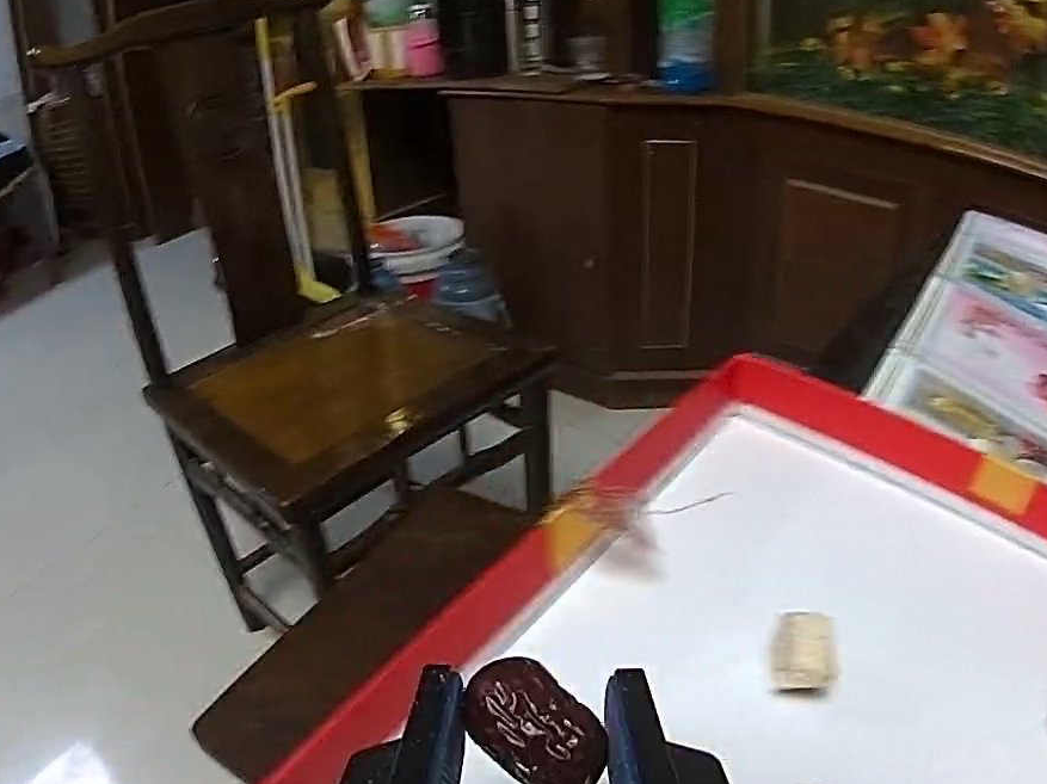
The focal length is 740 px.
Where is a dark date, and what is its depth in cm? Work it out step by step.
Location: (518, 710)
Edge pixels: (501, 766), (569, 693)
Size in the image = sqrt((569 - 501)^2 + (766 - 693)^2) = 100 px
Real size ≈ 1.7 cm
Depth = focal length * real size / size in the image = 740 * 1.7 / 100 = 12.6 cm
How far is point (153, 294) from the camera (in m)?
2.591
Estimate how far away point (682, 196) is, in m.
1.420
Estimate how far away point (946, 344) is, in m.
0.383
